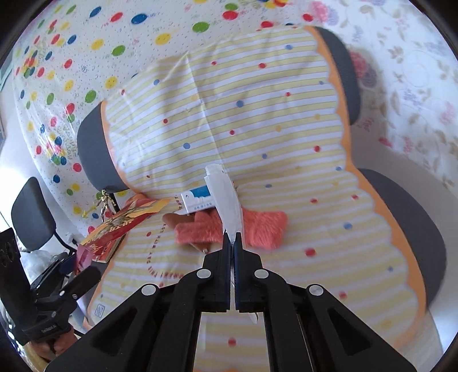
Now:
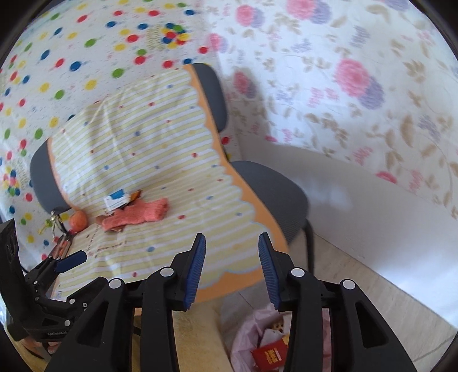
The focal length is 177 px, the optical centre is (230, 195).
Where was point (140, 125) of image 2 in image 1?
[246, 92]
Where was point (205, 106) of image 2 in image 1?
[338, 86]
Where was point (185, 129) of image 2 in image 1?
[310, 110]
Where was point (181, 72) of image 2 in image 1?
[301, 32]
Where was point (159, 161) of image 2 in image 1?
[268, 148]
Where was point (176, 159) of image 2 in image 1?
[291, 150]
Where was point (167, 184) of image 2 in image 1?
[273, 182]
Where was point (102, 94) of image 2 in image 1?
[179, 51]
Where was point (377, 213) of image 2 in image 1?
out of view
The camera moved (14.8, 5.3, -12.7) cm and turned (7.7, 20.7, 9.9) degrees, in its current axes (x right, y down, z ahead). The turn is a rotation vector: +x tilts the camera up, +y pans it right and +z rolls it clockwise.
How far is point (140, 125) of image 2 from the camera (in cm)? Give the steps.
Match in image 1: (246, 92)
Lens distortion: too large to triangulate
Depth by eye ~ 44.0 cm
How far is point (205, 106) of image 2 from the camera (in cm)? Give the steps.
Match in image 1: (338, 86)
Lens distortion: too large to triangulate
Depth by eye ~ 47.7 cm
